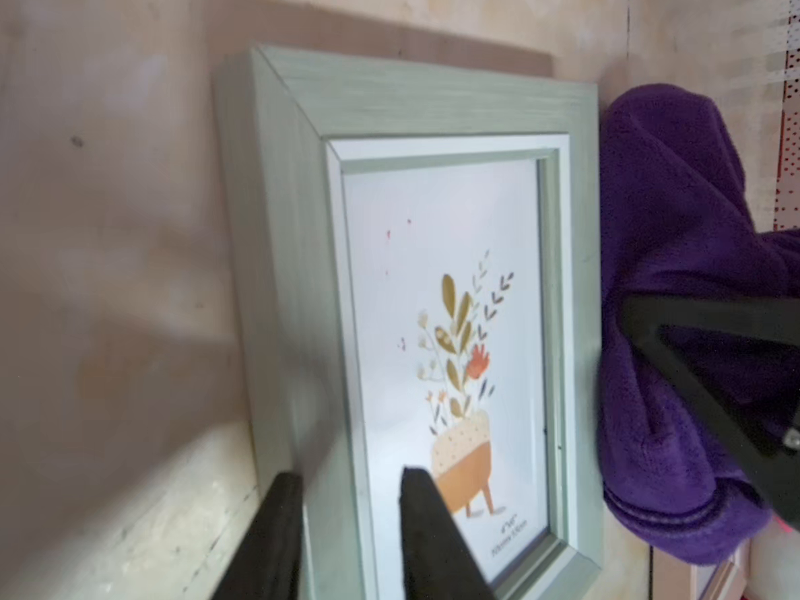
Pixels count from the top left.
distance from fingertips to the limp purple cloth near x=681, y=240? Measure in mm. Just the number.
164
